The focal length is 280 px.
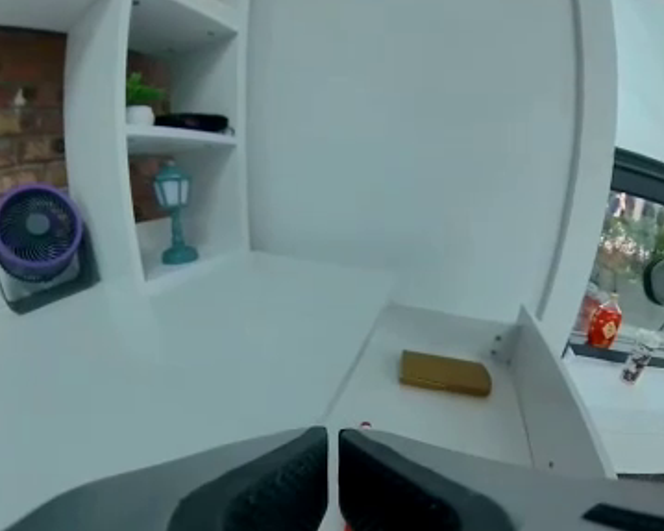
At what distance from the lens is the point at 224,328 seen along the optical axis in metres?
0.32

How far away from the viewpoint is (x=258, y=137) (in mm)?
705

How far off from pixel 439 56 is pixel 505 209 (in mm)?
379

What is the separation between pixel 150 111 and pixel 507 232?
0.78 metres

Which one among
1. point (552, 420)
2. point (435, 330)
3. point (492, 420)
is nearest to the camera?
point (552, 420)

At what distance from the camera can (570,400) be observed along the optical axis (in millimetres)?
226

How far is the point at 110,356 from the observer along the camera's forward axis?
9.54 inches

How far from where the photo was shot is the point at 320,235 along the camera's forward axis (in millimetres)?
732

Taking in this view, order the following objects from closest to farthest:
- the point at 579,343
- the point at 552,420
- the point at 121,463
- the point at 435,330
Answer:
1. the point at 121,463
2. the point at 552,420
3. the point at 435,330
4. the point at 579,343

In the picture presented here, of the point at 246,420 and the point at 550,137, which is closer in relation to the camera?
the point at 246,420

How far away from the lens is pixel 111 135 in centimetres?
33.2

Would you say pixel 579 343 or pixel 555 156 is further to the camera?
pixel 579 343

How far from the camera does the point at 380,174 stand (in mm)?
648

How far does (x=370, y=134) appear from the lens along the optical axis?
0.63 metres

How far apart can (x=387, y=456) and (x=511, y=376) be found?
1.578 feet

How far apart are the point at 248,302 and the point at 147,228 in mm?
427

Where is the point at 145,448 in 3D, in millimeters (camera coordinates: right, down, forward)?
(-133, 127, 150)

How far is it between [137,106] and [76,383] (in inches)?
17.08

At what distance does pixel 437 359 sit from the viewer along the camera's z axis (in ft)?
1.46

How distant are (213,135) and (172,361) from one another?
432mm

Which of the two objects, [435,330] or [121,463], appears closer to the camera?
[121,463]

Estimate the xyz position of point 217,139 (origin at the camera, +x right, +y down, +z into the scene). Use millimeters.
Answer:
(-223, -251, 510)

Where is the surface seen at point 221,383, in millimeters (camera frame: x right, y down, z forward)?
(-100, 105, 226)
